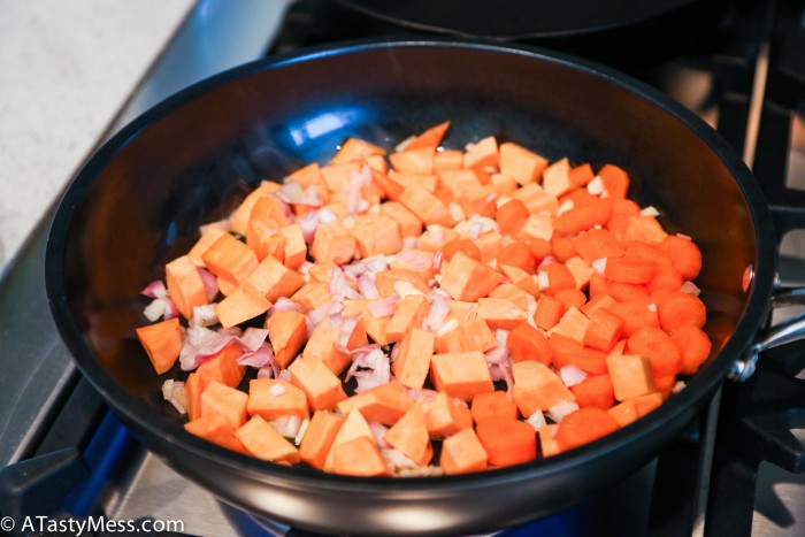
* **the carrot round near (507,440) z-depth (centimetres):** 52.1
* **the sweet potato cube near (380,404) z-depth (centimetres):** 53.5
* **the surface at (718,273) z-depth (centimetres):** 57.9
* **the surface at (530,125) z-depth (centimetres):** 67.1
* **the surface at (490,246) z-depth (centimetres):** 62.6
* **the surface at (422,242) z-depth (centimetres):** 63.3
